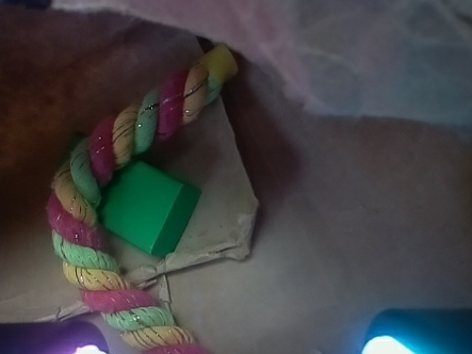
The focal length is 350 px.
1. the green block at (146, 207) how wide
33 mm
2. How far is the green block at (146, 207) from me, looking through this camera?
126 mm
